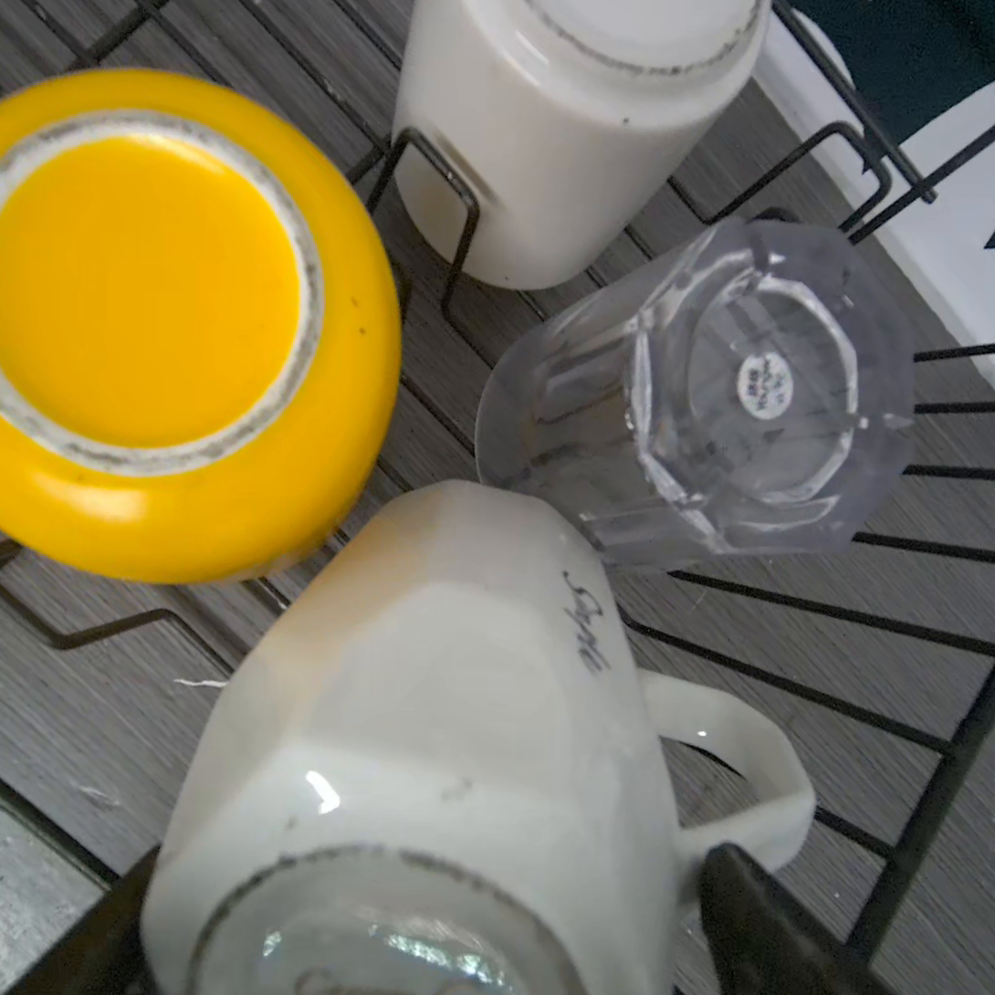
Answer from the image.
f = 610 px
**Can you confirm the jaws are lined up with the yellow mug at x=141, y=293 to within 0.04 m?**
nope

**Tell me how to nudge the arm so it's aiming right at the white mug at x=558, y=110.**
0.021 m to the right, 0.103 m up

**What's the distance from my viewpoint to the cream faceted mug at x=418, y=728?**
0.067 m

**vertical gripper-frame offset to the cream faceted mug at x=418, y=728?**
0.039 m up

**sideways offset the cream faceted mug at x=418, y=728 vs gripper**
0.004 m to the left

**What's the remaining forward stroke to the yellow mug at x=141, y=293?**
0.027 m

